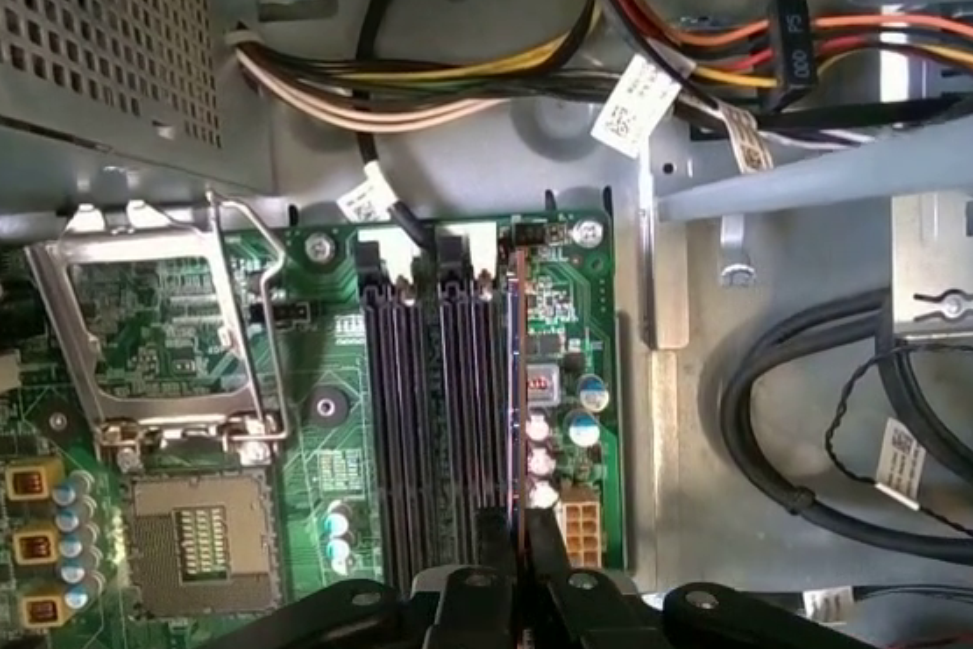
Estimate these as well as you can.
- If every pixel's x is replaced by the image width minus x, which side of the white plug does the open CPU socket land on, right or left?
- right
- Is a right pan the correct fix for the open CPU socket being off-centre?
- no
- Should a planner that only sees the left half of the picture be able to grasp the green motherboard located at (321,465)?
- yes
